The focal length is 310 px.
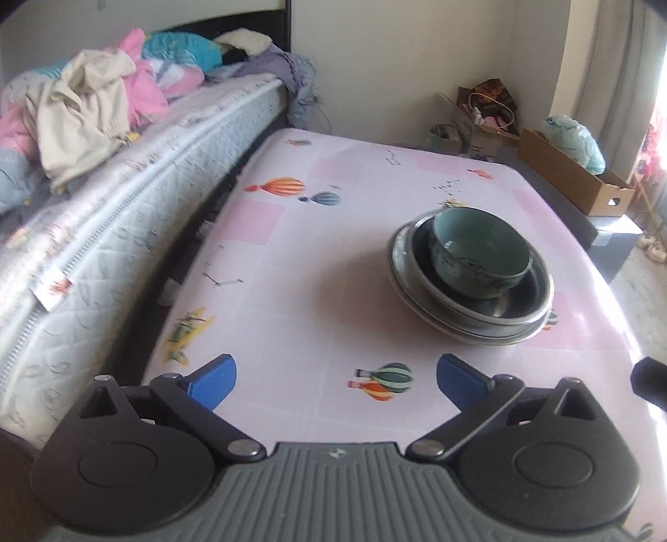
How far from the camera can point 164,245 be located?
2.164 feet

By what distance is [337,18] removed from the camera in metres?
1.29

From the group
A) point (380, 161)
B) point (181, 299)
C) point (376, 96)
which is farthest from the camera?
point (376, 96)

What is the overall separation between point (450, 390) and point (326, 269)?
250 millimetres

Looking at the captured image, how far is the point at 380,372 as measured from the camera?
0.27 meters

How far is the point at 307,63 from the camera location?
1.35 m

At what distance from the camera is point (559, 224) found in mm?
474

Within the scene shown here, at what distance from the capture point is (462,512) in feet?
0.13

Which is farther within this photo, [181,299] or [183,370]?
[181,299]

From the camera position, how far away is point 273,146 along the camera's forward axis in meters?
0.60

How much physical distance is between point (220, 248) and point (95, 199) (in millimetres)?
281

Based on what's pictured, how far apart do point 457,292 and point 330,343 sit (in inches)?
5.27

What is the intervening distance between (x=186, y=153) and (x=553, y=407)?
851 millimetres

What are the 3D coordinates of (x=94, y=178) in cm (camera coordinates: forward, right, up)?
(44.1, -46.9, 20.8)

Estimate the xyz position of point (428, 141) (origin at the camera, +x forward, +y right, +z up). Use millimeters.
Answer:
(1626, 537, 843)

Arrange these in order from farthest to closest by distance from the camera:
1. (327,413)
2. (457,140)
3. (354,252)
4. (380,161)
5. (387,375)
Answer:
(457,140)
(380,161)
(354,252)
(387,375)
(327,413)

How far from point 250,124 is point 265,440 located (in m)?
1.21

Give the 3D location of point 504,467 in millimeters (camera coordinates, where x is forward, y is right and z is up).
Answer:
(49, 35, -38)

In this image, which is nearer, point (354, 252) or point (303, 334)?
point (303, 334)

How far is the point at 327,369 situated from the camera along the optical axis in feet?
0.88

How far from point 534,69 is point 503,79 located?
0.34 meters

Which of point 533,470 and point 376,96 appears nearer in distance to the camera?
point 533,470

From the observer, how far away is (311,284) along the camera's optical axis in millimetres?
338
